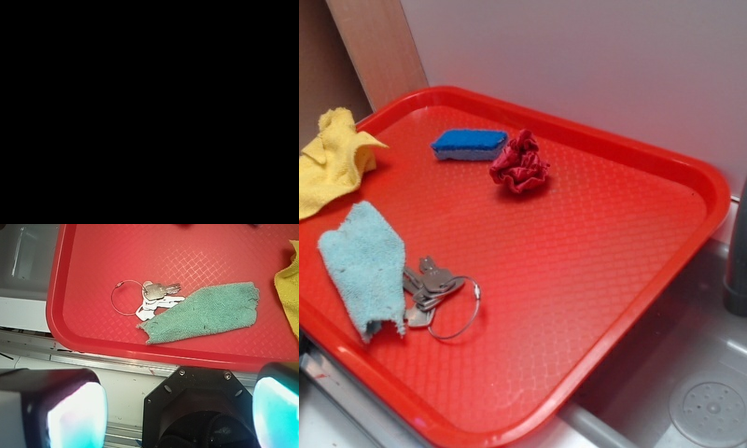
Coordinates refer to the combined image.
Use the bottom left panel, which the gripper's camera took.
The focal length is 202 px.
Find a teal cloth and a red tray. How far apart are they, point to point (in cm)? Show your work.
Teal cloth: pixel (206, 311), depth ≈ 30.0 cm
Red tray: pixel (109, 226), depth ≈ 32.0 cm
Gap across the image ≈ 20.6 cm
Depth gap = 32.0 − 30.0 = 2.0 cm
Total distance = √(gap across the image² + depth gap²) = √(20.6² + 2.0²) = 20.7 cm
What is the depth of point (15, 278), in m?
0.340
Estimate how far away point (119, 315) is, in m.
0.311
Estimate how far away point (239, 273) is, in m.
0.311
